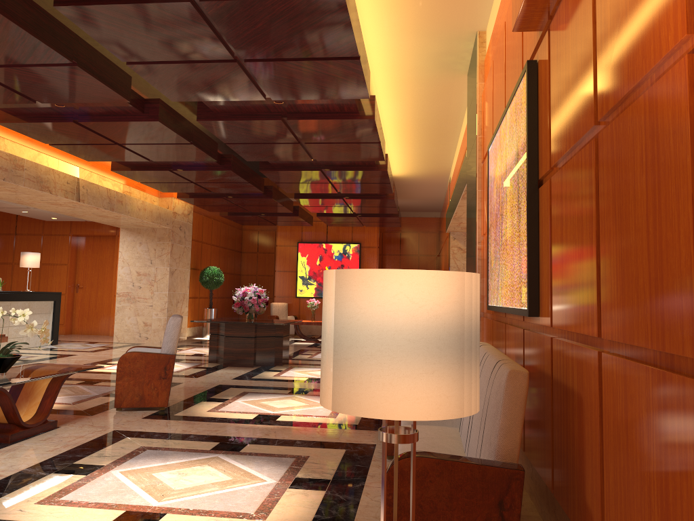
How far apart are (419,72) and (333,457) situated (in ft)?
17.2

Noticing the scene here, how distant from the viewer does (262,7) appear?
4.35m

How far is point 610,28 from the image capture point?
2104 mm

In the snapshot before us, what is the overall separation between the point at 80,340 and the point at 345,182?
7.95 metres

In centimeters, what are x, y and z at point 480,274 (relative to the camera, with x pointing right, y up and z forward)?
(142, -40, 639)

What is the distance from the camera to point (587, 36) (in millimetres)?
2396

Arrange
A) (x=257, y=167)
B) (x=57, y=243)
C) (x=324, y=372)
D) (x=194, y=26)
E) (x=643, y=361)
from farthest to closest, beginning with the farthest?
(x=57, y=243) → (x=257, y=167) → (x=194, y=26) → (x=643, y=361) → (x=324, y=372)

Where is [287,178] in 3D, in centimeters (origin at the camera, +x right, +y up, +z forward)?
(-107, 103, 1075)

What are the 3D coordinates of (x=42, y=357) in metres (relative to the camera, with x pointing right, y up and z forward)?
(-5.43, -2.15, 10.71)

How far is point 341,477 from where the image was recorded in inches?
160

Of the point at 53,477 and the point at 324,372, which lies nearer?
the point at 324,372

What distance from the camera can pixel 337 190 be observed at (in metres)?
12.0

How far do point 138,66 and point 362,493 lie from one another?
418cm

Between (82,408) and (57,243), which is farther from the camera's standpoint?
(57,243)

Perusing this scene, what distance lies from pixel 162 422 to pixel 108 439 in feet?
2.47

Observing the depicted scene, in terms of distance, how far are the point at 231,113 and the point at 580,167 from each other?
5.44 m

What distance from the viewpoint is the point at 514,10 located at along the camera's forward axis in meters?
3.36

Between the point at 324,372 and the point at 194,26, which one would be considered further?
the point at 194,26

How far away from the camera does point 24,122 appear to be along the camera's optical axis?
24.8ft

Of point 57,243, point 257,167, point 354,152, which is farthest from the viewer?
point 57,243

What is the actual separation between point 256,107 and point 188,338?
10443 millimetres

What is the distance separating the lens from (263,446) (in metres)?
4.84

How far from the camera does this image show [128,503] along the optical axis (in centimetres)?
345
